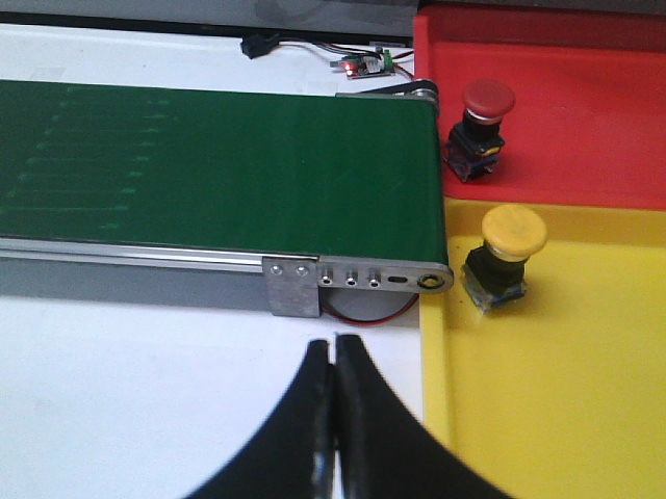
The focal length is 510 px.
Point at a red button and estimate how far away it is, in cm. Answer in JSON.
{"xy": [486, 98], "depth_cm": 37.5}
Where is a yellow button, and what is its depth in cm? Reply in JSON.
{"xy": [512, 228], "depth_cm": 30.6}
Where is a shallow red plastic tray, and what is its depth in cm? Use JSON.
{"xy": [584, 132], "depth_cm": 46.2}
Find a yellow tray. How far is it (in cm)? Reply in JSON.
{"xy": [544, 387], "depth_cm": 32.5}
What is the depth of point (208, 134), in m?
0.363
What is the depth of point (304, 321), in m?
0.356
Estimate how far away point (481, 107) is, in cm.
37.1
